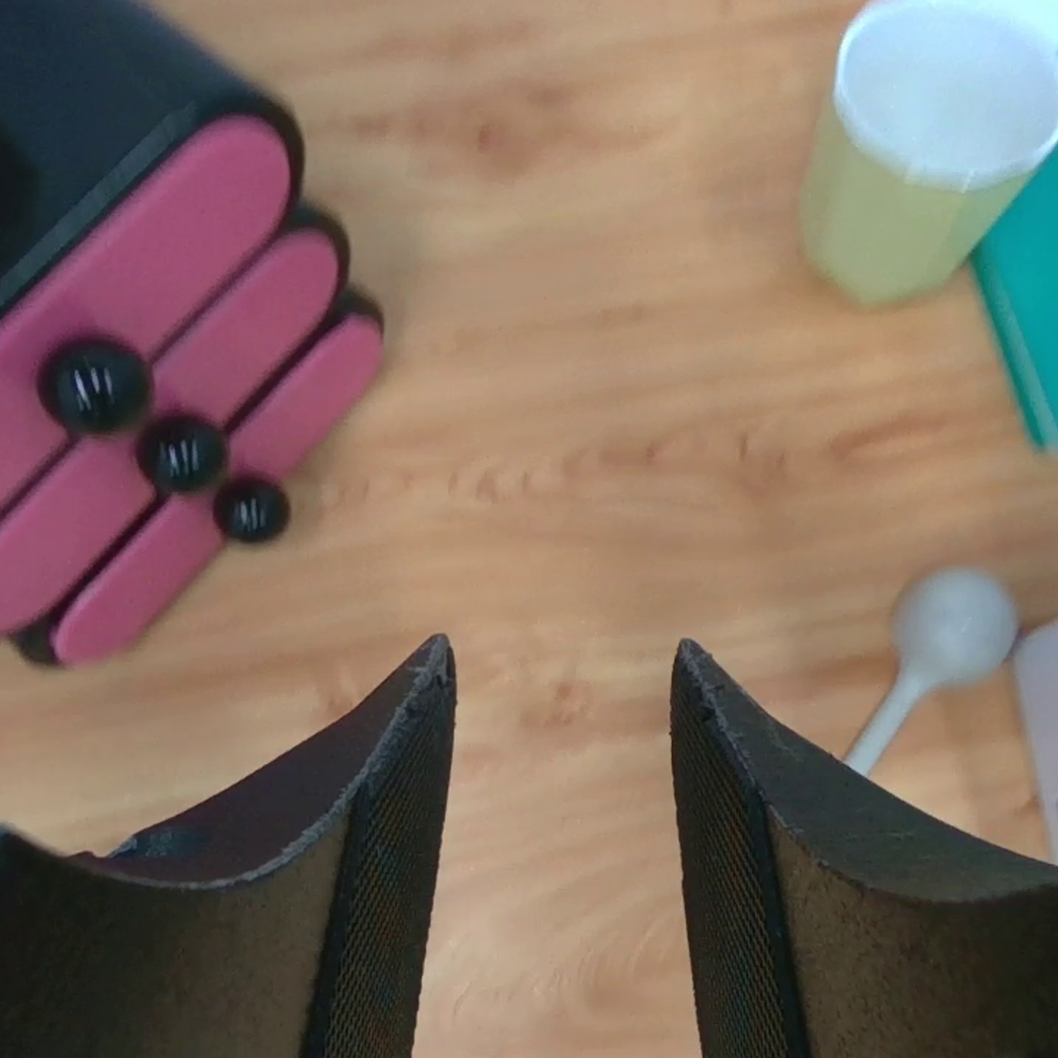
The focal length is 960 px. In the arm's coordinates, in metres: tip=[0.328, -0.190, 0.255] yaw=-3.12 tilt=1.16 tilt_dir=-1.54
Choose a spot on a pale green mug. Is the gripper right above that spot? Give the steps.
Pale green mug: pixel (948, 112)
Spot straight below the gripper: (588, 755)
Gap right in the image ≈ 0.148 m
Gap up in the image ≈ 0.251 m
Image right, in the arm's axes = (cos(yaw), sin(yaw)) = (cos(-3.12), sin(-3.12)) = (-1.000, -0.022)
Image up, in the arm's axes = (-sin(yaw), cos(yaw)) = (0.022, -1.000)
Move = gap right · image right + gap up · image up = 0.148 · (-1.000, -0.022) + 0.251 · (0.022, -1.000) = (-0.142, -0.254) m
Target = tip + move = (0.328, -0.190) + (-0.142, -0.254) = (0.186, -0.444) m
Length of the move = √((-0.142)² + (-0.254)²) = 0.291 m
Lined up (within 0.02 m)? 0.291 ≥ 0.02, so no
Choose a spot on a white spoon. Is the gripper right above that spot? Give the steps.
White spoon: pixel (955, 614)
Spot straight below the gripper: (588, 755)
Gap right in the image ≈ 0.144 m
Gap up in the image ≈ 0.052 m
Image right, in the arm's axes = (cos(yaw), sin(yaw)) = (cos(-3.12), sin(-3.12)) = (-1.000, -0.022)
Image up, in the arm's axes = (-sin(yaw), cos(yaw)) = (0.022, -1.000)
Move = gap right · image right + gap up · image up = 0.144 · (-1.000, -0.022) + 0.052 · (0.022, -1.000) = (-0.143, -0.055) m
Target = tip + move = (0.328, -0.190) + (-0.143, -0.055) = (0.185, -0.245) m
Length of the move = √((-0.143)² + (-0.055)²) = 0.153 m
Lined up (within 0.02 m)? 0.153 ≥ 0.02, so no
